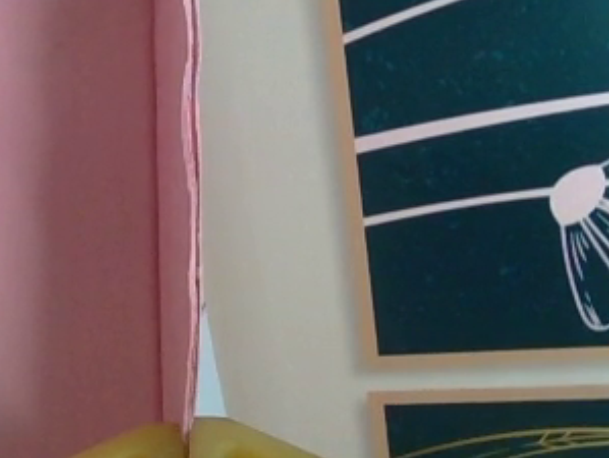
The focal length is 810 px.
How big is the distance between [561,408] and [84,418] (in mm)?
542

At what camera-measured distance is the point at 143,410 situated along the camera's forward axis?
5.23 inches

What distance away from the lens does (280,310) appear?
593 millimetres

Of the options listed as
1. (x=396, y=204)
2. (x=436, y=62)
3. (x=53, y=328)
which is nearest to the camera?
(x=53, y=328)

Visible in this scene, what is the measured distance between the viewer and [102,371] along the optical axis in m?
0.133

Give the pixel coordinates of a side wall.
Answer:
[174, 141]

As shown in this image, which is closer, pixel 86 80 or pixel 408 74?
pixel 86 80

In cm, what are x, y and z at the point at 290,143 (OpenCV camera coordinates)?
(-1.0, -5.7, 53.8)

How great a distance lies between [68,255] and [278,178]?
413 mm

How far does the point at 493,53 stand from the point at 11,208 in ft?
1.378

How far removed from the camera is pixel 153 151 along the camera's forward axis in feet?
0.468

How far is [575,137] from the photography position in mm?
531

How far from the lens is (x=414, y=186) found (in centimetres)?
55.0

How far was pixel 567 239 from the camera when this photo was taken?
56.2 cm

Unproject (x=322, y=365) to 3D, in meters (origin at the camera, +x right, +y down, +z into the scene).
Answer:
(0.011, 0.100, 0.613)

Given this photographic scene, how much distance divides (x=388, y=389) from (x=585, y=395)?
0.135 metres

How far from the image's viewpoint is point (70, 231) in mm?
138
